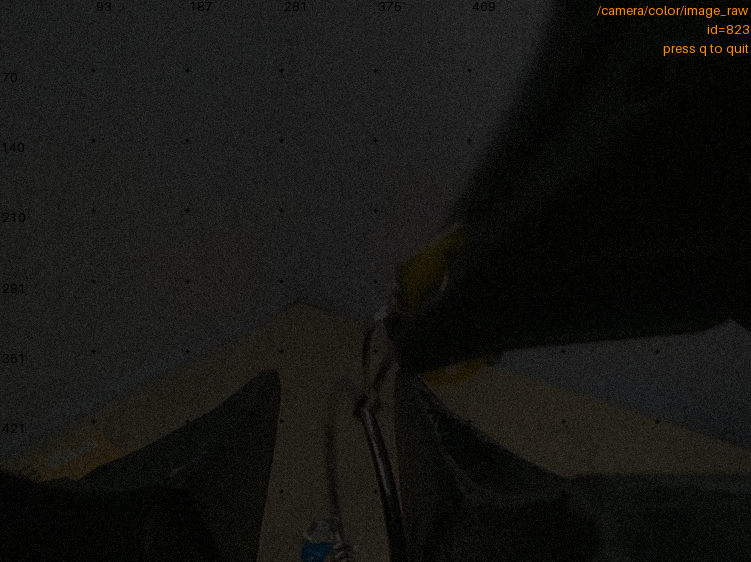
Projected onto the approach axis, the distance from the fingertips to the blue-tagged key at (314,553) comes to 38 mm.
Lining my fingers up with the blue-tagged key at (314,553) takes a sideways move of 34 mm left.
